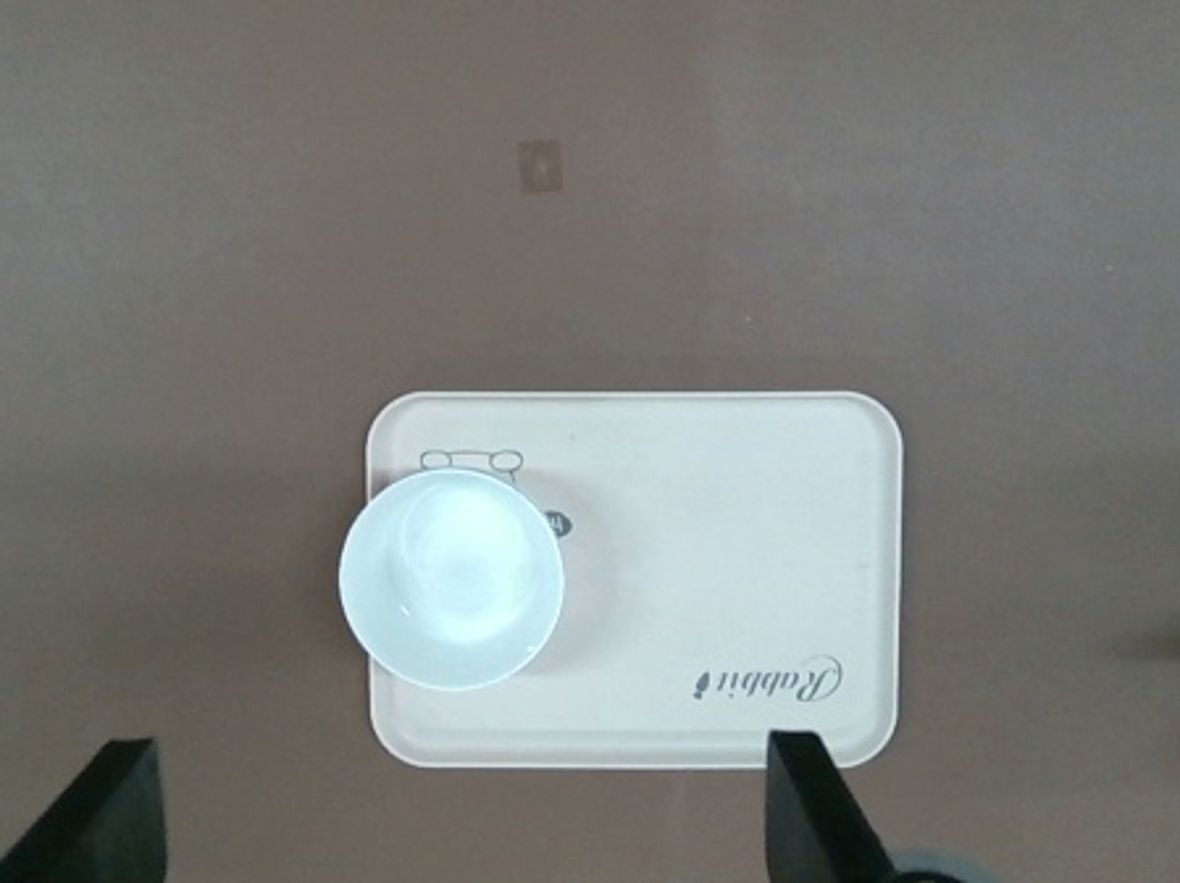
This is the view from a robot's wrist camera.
Query: left or right: which way does the bowl at (448,576) go to reach the tray at (739,542)?
Result: Right
Query: Does the bowl at (448,576) measure less than 30 centimeters in width? True or false?
Result: True
